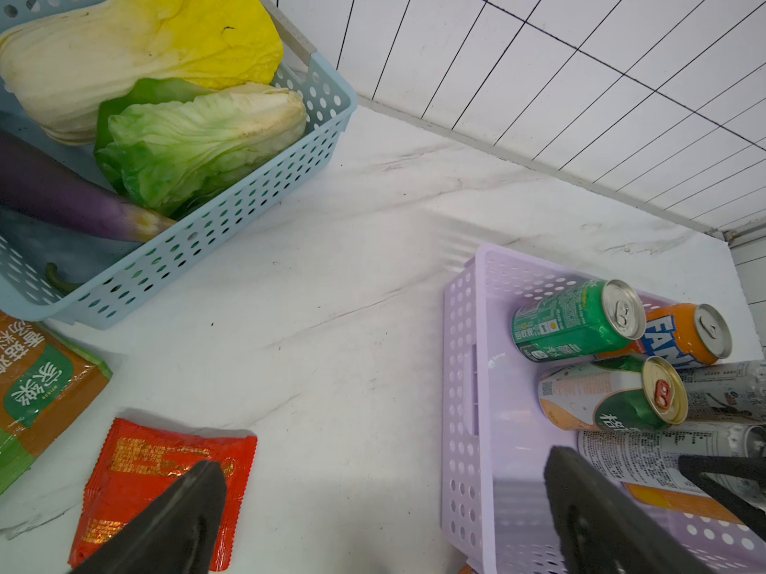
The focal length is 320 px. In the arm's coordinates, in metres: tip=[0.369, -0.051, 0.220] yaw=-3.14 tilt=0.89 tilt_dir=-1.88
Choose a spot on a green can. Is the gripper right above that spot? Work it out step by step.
Green can: at (588, 319)
Going straight down, the gripper lands at: (280, 437)
Gap right in the picture ≈ 0.249 m
Gap up in the picture ≈ 0.091 m
Picture right, in the arm's axes = (cos(yaw), sin(yaw)) = (cos(-3.14), sin(-3.14)) = (-1.000, -0.002)
Picture up, in the arm's axes = (-sin(yaw), cos(yaw)) = (0.002, -1.000)
Move = gap right * picture right + gap up * picture up = 0.249 * (-1.000, -0.002) + 0.091 * (0.002, -1.000) = (-0.249, -0.091) m
Goal = tip + move = (0.369, -0.051) + (-0.249, -0.091) = (0.120, -0.142) m
Distance to move = sqrt((-0.249)^2 + (-0.091)^2) = 0.265 m
Lined up (within 0.02 m)? 0.265 >= 0.02, so no
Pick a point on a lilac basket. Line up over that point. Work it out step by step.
Lilac basket: at (476, 385)
Going straight down, the gripper lands at: (280, 437)
Gap right in the picture ≈ 0.143 m
Gap up in the picture ≈ 0.037 m
Picture right, in the arm's axes = (cos(yaw), sin(yaw)) = (cos(-3.14), sin(-3.14)) = (-1.000, -0.002)
Picture up, in the arm's axes = (-sin(yaw), cos(yaw)) = (0.002, -1.000)
Move = gap right * picture right + gap up * picture up = 0.143 * (-1.000, -0.002) + 0.037 * (0.002, -1.000) = (-0.143, -0.037) m
Goal = tip + move = (0.369, -0.051) + (-0.143, -0.037) = (0.226, -0.088) m
Distance to move = sqrt((-0.143)^2 + (-0.037)^2) = 0.148 m
Lined up before the move (within 0.02 m)? 0.148 >= 0.02, so no
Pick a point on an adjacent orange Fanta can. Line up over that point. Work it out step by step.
Adjacent orange Fanta can: at (687, 331)
Going straight down, the gripper lands at: (280, 437)
Gap right in the picture ≈ 0.373 m
Gap up in the picture ≈ 0.088 m
Picture right, in the arm's axes = (cos(yaw), sin(yaw)) = (cos(-3.14), sin(-3.14)) = (-1.000, -0.002)
Picture up, in the arm's axes = (-sin(yaw), cos(yaw)) = (0.002, -1.000)
Move = gap right * picture right + gap up * picture up = 0.373 * (-1.000, -0.002) + 0.088 * (0.002, -1.000) = (-0.373, -0.089) m
Goal = tip + move = (0.369, -0.051) + (-0.373, -0.089) = (-0.004, -0.140) m
Distance to move = sqrt((-0.373)^2 + (-0.089)^2) = 0.383 m
Lined up before the move (within 0.02 m)? 0.383 >= 0.02, so no
